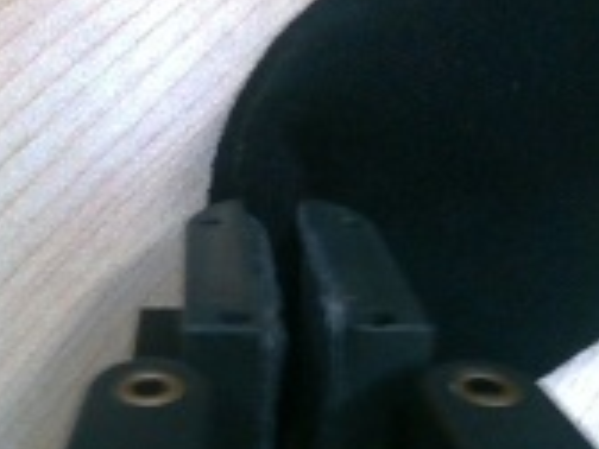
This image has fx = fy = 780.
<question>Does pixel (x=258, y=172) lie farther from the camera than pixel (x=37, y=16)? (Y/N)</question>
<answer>N</answer>
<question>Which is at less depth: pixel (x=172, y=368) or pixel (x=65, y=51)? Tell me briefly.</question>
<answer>Pixel (x=172, y=368), by the look of it.</answer>
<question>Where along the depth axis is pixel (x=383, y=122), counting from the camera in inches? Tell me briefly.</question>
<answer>It's 4.4 in away.</answer>
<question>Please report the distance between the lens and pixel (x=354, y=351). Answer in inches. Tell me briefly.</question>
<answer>About 3.0 in from the camera.</answer>
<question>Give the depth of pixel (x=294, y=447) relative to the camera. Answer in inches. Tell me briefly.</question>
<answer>It's about 3.4 in away.</answer>
